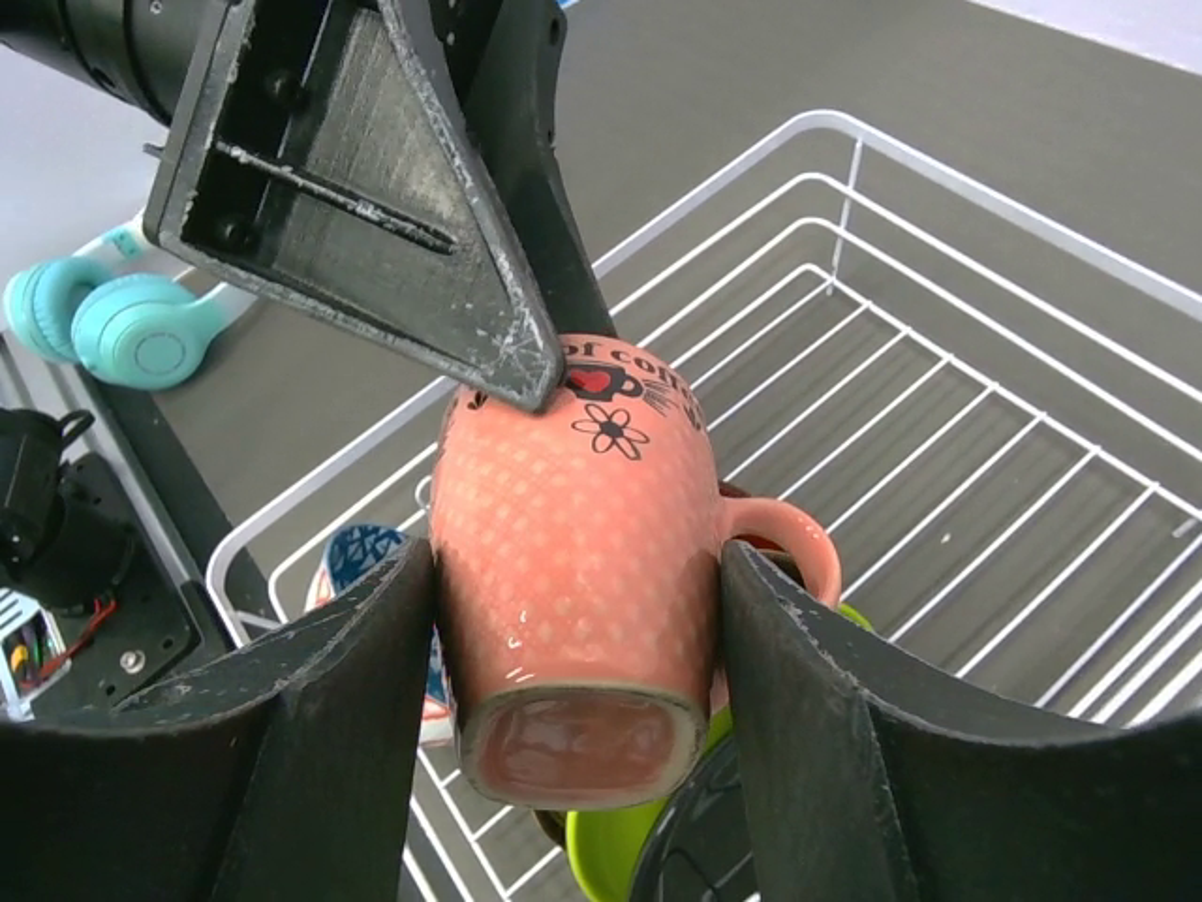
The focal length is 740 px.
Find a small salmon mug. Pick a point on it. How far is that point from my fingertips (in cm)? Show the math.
Where the fingertips would meet: at (582, 557), depth ≈ 14.9 cm
Small salmon mug: at (583, 521), depth ≈ 12.9 cm
Forward = object depth - fingertip depth = 12.9 - 14.9 = -2.0 cm
Right of the fingertips ≈ 0.1 cm
Down from the fingertips ≈ -0.9 cm
Straight-line distance = √(forward² + right² + down²) = √((-2.0)² + 0.1² + (-0.9)²) = 2.2 cm
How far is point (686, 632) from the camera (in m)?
0.126
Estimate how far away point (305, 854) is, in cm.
7.3
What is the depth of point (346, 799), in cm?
8.5
